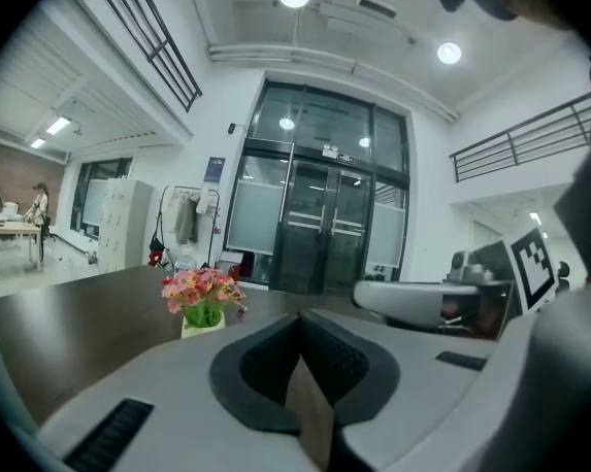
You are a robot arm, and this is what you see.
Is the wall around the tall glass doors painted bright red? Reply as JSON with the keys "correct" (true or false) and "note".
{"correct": false, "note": "The wall around the tall glass doors is white, not bright red."}
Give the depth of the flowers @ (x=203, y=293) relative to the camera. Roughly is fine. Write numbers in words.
twenty-six centimetres
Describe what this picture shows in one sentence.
A wide-angle view past a grey and black gripper shows a small pot of pink flowers on a dark table, in a high-ceilinged room with tall glass doors, white lockers and a person standing at a table on the far left.
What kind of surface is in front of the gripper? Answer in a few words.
A dark brown tabletop
